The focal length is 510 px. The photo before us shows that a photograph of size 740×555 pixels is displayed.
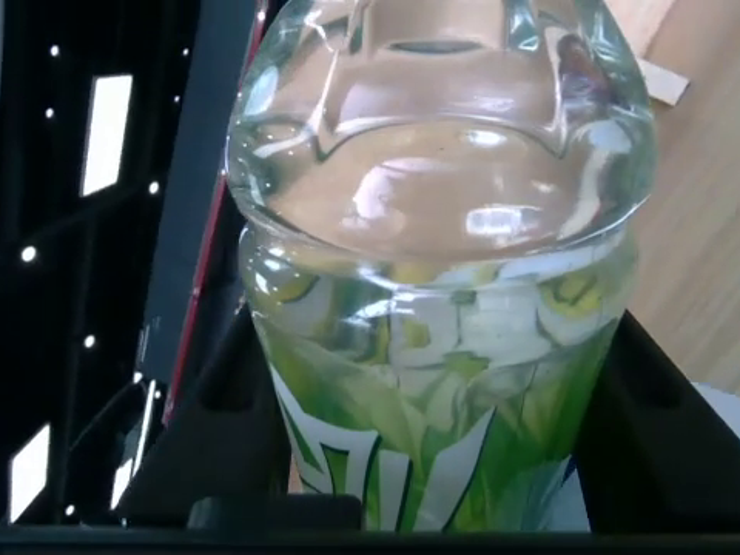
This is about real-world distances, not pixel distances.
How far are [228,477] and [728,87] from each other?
0.327 metres

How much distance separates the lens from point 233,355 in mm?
91

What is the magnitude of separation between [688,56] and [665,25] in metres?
0.062

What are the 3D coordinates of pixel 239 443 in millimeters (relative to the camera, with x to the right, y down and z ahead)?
(-19, 24, 75)

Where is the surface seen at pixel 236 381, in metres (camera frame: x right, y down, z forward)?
(-0.023, 0.018, 0.087)

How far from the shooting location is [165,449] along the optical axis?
0.073 m

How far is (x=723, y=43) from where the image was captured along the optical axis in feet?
0.951

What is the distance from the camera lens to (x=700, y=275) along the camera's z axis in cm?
24.5

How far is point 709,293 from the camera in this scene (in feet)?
0.769

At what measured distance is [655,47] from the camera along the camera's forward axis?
0.372 m

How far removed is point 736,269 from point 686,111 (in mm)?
131

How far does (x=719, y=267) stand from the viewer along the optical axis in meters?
0.234

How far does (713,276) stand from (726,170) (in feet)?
0.196

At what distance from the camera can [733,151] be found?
0.824 ft

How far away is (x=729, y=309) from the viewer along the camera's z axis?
219 millimetres

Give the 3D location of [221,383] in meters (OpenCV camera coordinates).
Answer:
(-0.025, 0.018, 0.086)

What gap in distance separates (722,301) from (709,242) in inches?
1.42
